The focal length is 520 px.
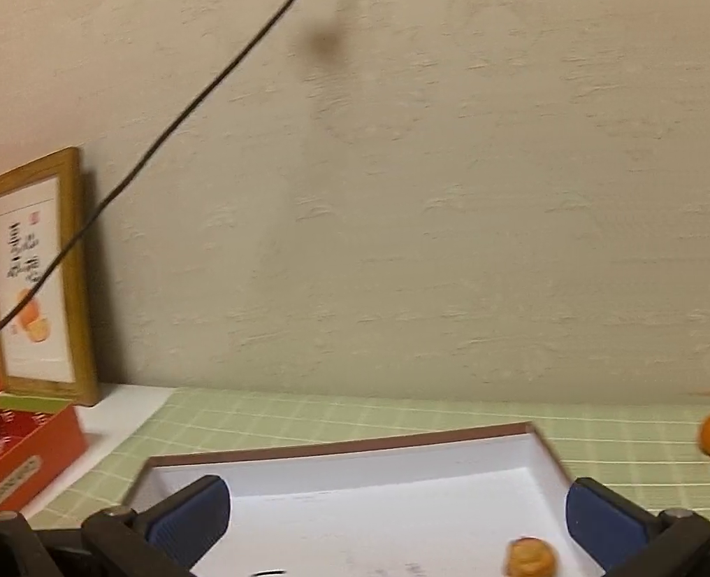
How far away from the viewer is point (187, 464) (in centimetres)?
41.0

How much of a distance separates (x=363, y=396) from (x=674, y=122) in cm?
45.9

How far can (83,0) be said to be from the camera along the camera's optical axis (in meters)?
0.59

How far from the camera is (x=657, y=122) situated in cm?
43.5

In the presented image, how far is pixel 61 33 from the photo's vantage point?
0.62 metres

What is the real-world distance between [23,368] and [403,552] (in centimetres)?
66.2

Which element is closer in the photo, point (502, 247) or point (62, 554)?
point (62, 554)

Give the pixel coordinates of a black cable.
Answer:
(148, 157)

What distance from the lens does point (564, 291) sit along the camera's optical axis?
19.94 inches

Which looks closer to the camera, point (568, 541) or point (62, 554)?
point (62, 554)

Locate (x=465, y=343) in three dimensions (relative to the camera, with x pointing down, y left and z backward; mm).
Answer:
(58, -119, -553)

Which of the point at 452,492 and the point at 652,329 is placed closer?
the point at 452,492

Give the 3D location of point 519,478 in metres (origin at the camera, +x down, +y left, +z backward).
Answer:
(0.155, -0.134, -0.393)

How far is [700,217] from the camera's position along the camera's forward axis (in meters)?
0.44

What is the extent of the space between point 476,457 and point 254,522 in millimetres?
190

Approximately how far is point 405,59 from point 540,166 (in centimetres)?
17.4

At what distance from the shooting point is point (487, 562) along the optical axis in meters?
0.31

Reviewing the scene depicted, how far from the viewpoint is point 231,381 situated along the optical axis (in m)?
0.66
